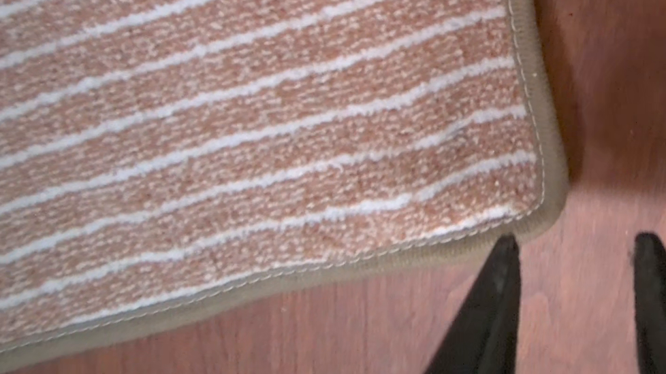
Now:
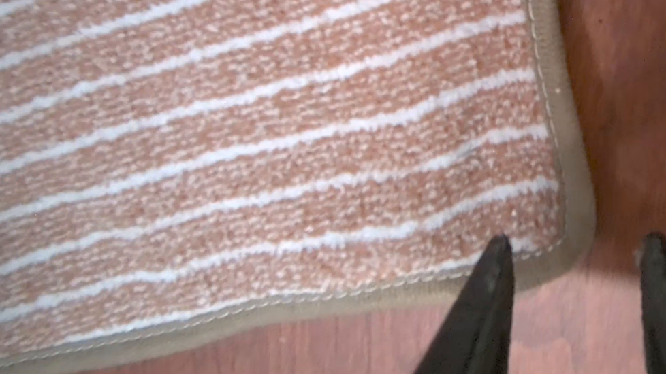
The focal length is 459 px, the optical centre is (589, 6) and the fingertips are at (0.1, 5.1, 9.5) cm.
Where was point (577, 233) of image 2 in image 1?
[552, 197]
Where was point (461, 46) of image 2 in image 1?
[449, 38]
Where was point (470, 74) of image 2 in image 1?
[457, 62]
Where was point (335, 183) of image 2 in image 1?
[334, 163]
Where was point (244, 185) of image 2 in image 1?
[248, 169]
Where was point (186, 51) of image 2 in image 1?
[191, 47]
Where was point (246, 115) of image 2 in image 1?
[249, 104]
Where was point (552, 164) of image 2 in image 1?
[530, 139]
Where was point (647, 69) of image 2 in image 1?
[611, 55]
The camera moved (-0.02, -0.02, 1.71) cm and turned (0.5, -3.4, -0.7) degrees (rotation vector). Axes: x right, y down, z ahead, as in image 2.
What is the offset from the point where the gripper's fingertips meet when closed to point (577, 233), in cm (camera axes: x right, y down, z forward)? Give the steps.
In image 1: (552, 197)
Lens distortion: small
Corrected for the turn = (552, 197) rotated by (-0.5, 3.4, 0.7) degrees = (577, 201)
Shift in y = 201 - 233 = -32 px
Pixels from centre = 201 - 6 = 195 px
Depth = (focal length * move down - pixels from centre * move ahead) / shift = (459 * (-0.02) - 195 * 1.71) / (-32) = (-9.18 - 333.45) / (-32) = -342.63 / (-32) = 10.7 cm
Right of the camera ≈ -0.3 cm
Down from the camera ≈ 4.9 cm
From the fingertips = (right, down, depth) - fingertips = (-0.3, 4.9, 10.7) - (0.1, 5.1, 9.5) = (-0.4, -0.2, 1.2) cm
If I closed now, would that point be between the fingertips? maybe
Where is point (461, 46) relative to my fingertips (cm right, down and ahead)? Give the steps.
In image 1: (449, 38)
Lens distortion: small
Corrected for the turn = (449, 38) rotated by (-0.5, 3.4, 0.7) degrees = (478, 40)
Shift in x = 478 - 461 = 17 px
Pixels from centre = 478 - 589 = -111 px
Depth = (focal length * move right - pixels from centre * move ahead) / shift = (459 * (-0.02) - (-111) * 1.71) / 17 = (-9.18 - (-189.81)) / 17 = 180.63 / 17 = 10.6 cm
Right of the camera = (x - centre x) * depth / focal length = (461 - 589) * 10.6 / 459 = -3.0 cm
Down from the camera = (y - centre y) * depth / focal length = (46 - 6) * 10.6 / 459 = 0.9 cm
From the fingertips = (right, down, depth) - fingertips = (-3.0, 0.9, 10.6) - (0.1, 5.1, 9.5) = (-3.1, -4.2, 1.1) cm
If I closed now, would that point be between the fingertips? no
